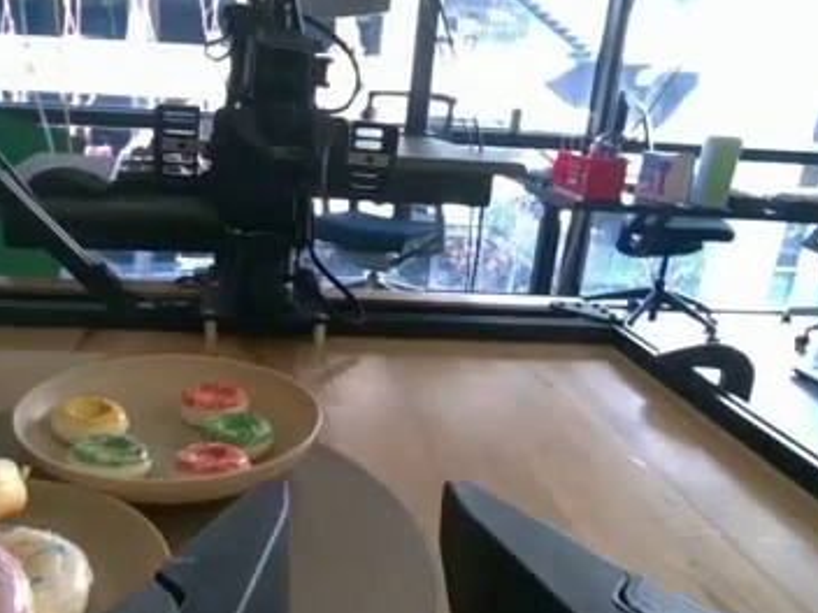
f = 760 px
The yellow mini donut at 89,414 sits 49.9 cm from the camera.
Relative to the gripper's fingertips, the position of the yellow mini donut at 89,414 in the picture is higher.
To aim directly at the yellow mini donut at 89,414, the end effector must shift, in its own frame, down.
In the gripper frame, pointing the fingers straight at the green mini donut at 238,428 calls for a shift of 5.5 cm left and 14.3 cm down.
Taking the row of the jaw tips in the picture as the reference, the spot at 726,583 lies below it.
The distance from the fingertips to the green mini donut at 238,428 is 38.3 cm.
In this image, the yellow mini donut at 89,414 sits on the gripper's left.
